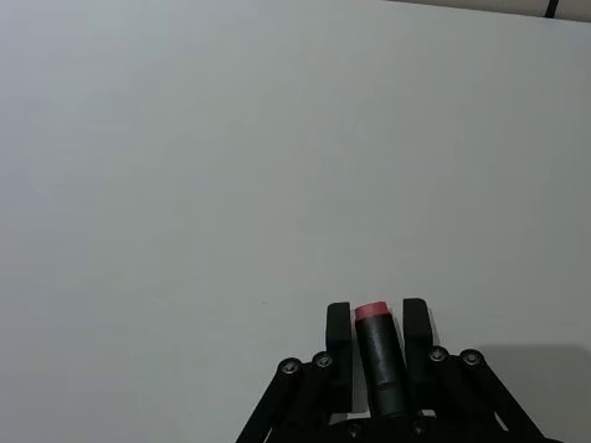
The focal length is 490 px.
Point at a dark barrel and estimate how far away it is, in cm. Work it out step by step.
Pixel: (380, 360)
Edges: (362, 364), (401, 357)
Span in pixels = √((401 − 362)² + (364 − 357)²) = 40 px
Real span ≈ 1.2 cm
Depth = focal length × real span ÷ span in pixels = 490 × 1.2 ÷ 40 = 14.7 cm
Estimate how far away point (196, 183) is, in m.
0.218
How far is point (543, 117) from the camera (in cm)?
23.4
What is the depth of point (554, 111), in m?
0.235
